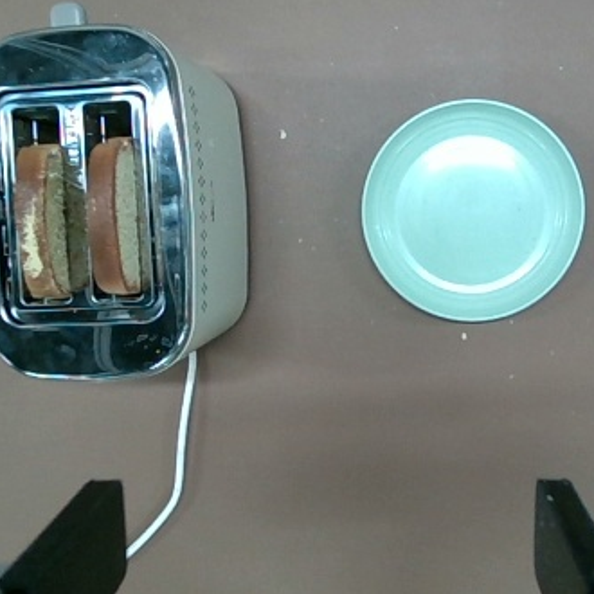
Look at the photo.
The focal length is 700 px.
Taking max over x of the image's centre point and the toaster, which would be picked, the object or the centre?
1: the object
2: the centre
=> 2
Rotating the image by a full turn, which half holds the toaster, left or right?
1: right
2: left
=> 2
